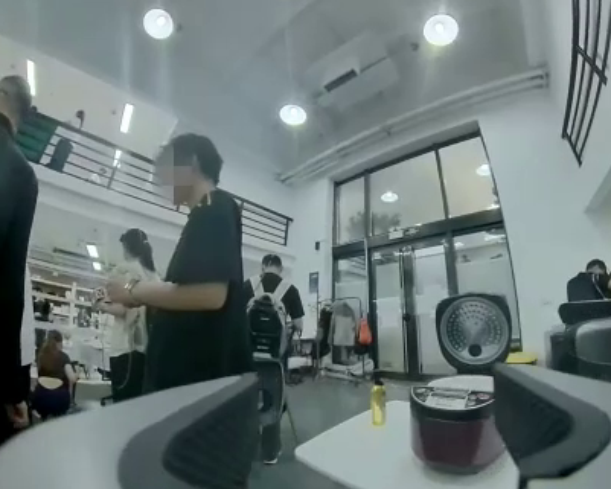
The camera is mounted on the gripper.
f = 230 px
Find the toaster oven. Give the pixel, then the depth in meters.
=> no toaster oven visible
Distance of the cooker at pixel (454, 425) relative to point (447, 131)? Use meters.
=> 4.69m
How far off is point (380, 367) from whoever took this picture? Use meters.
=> 3.78m
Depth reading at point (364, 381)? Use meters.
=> 3.57m
